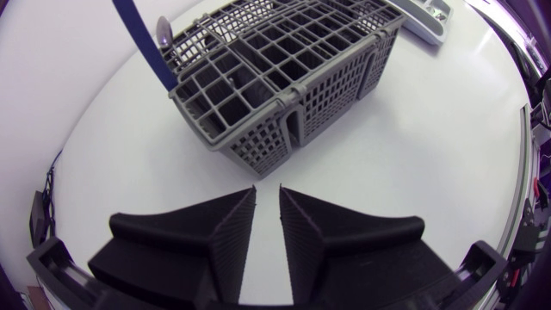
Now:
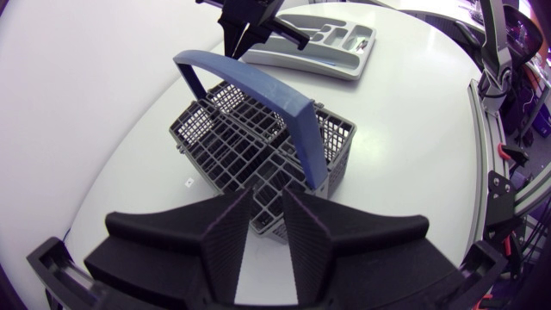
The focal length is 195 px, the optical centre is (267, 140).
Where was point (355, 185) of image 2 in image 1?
[434, 160]
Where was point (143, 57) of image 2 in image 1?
out of view
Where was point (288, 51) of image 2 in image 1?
out of view
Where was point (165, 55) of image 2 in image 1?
out of view
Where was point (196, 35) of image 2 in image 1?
out of view
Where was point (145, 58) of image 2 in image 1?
out of view
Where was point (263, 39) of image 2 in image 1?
out of view
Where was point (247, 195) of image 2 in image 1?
on the gripper
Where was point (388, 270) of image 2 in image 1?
on the gripper
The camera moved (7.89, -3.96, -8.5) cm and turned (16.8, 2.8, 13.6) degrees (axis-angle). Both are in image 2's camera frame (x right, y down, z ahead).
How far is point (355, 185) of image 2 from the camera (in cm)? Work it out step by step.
Same point in image 1: (434, 160)
Lens distortion: too large to triangulate
Estimated depth ≈ 27.0 cm
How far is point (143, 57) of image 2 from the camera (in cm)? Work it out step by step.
Same point in image 1: out of view, so can't triangulate
Estimated depth ≈ 50.0 cm
